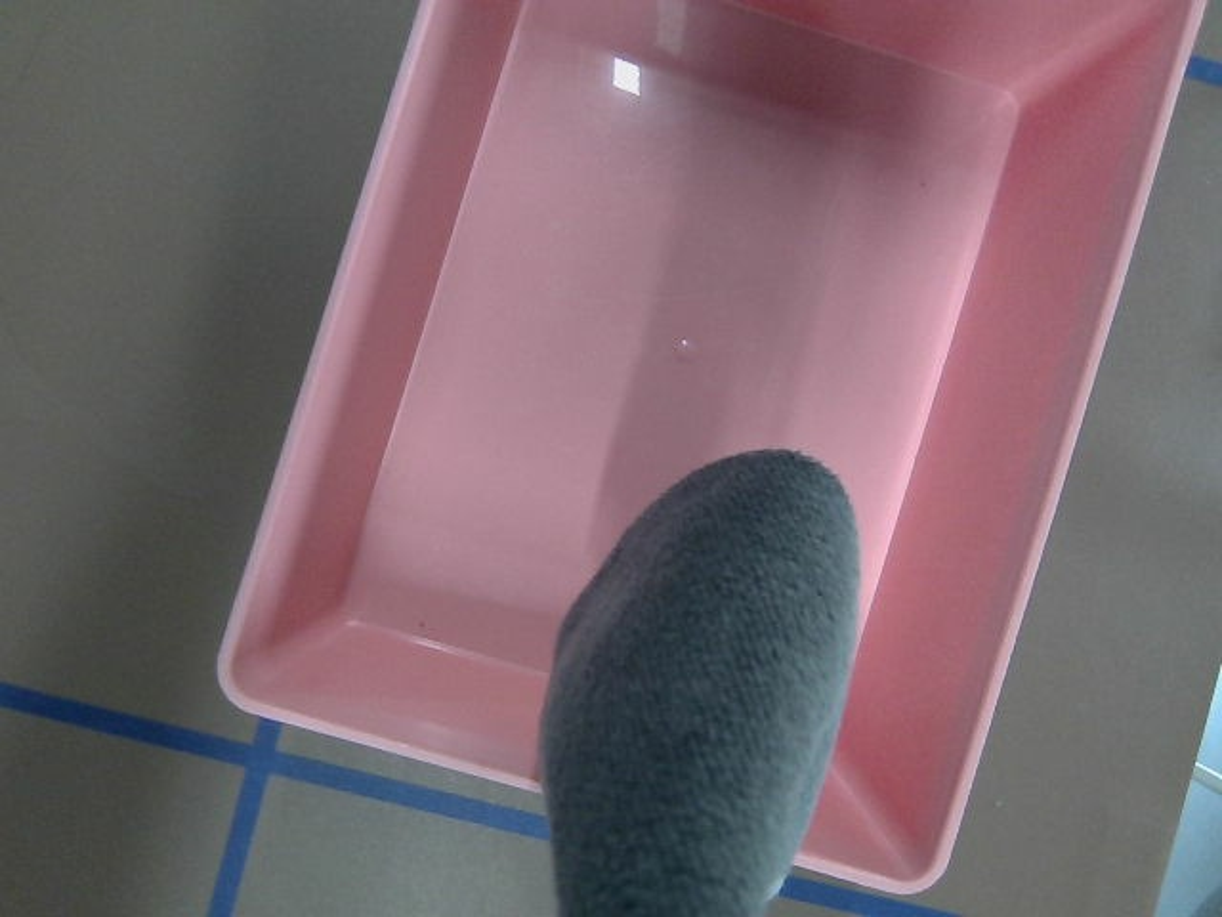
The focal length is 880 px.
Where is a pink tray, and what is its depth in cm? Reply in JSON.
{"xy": [669, 237], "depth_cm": 38.3}
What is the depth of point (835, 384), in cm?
38.7
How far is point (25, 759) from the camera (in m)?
0.38
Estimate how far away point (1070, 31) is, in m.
0.34
